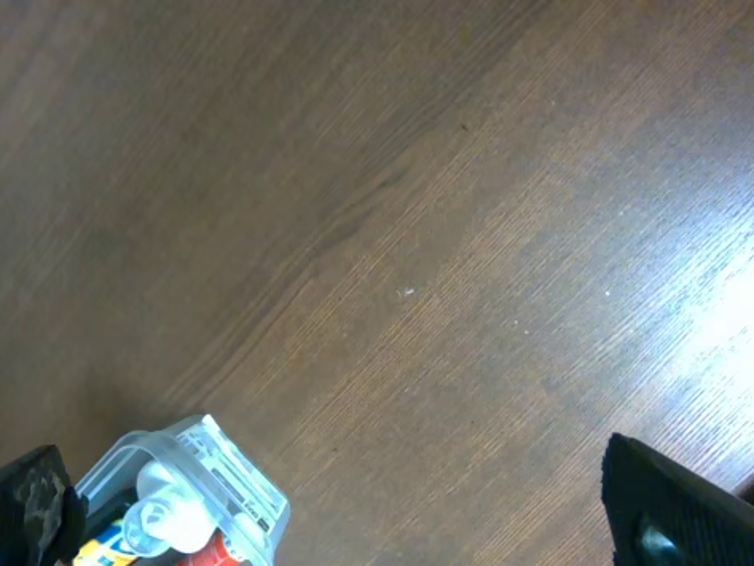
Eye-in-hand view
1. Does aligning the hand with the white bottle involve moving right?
No.
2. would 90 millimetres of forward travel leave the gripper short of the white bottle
Yes.
